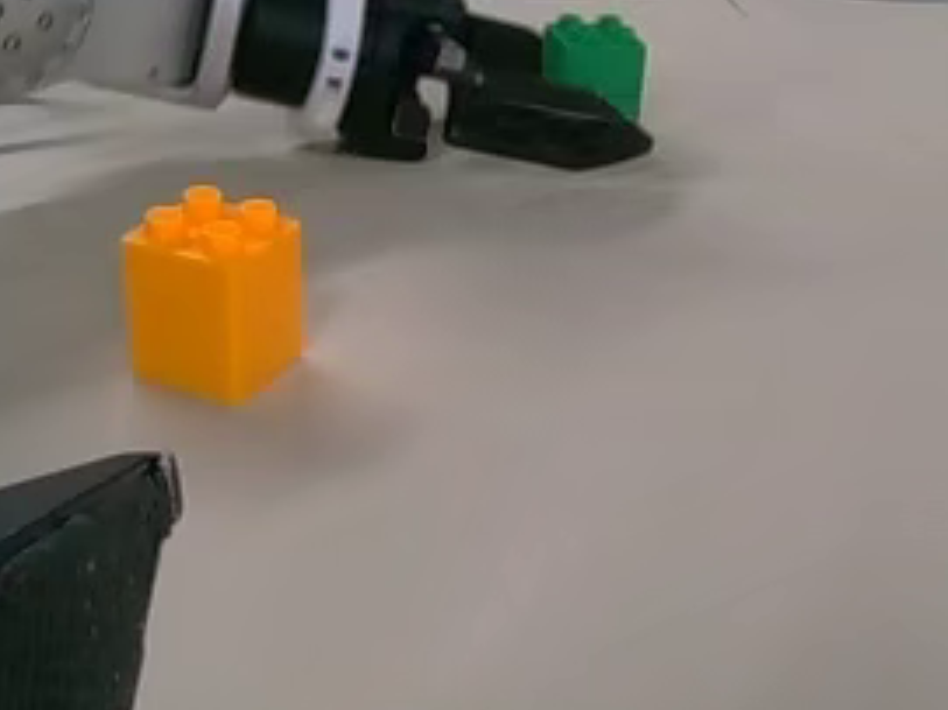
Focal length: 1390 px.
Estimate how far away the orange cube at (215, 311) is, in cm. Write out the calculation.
Real size ≈ 5.3 cm
Edges: (215, 187), (215, 403)
Apparent size = 403 - 187 = 216 px
Distance = focal length · real size / apparent size = 1390 · 5.3 / 216 = 34.1 cm
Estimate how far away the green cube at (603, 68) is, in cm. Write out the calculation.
Real size ≈ 3.9 cm
Edges: (547, 68), (645, 68)
Apparent size = 645 - 547 = 98 px
Distance = focal length · real size / apparent size = 1390 · 3.9 / 98 = 55.3 cm
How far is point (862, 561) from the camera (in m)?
0.305
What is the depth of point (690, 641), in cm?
27.6
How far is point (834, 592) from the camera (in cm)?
29.4
